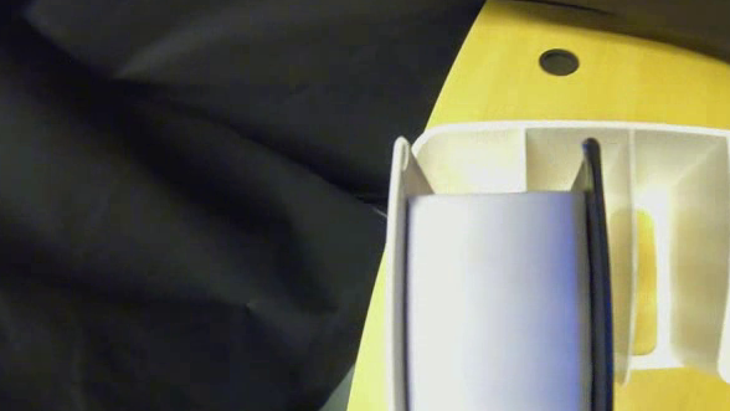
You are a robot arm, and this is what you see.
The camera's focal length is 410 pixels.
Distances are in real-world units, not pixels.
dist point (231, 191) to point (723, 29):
73 cm
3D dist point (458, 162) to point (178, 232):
40 cm
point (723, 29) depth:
30 cm
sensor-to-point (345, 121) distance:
75 cm
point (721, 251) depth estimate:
22 cm
